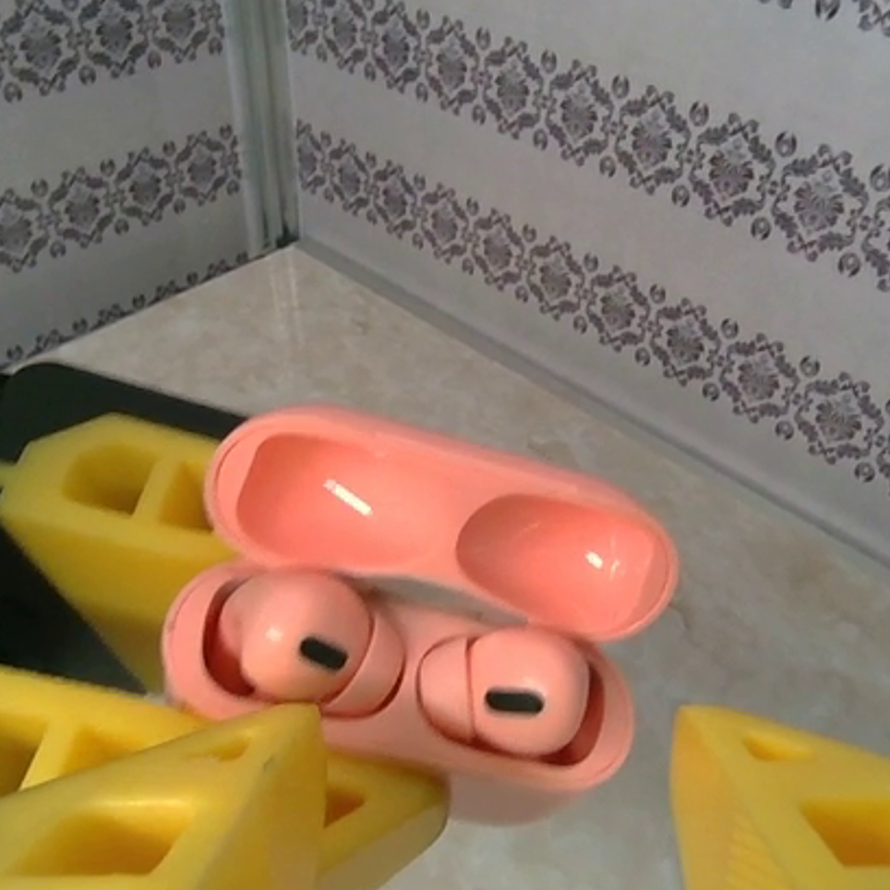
Question: how far is the lid away from the gripper tips
In centimeters, please. Use a full sentence.
Answer: The distance separating the lid from the fingertips is 3 cm.

Question: In your own frame, how far and which ways do you need to move to touch the open case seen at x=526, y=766? In centimeters, please. Use a full sentence.
Answer: Along the gripper's own axes, the open case is offset from the fingertips by 0 cm right, 1 cm down and 1 cm forward.

